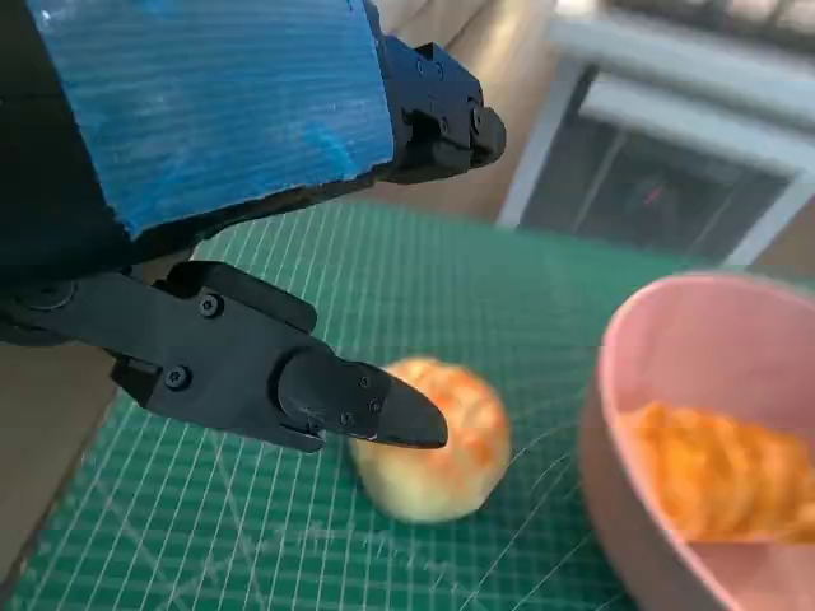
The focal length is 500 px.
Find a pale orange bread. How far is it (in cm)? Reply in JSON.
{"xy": [731, 480], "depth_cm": 20.1}
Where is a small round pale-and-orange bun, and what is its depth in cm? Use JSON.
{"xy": [439, 484], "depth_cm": 20.1}
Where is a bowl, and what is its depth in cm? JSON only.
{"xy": [717, 343], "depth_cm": 26.4}
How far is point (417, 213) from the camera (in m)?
0.401
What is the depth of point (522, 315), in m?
0.343
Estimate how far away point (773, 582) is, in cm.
23.7
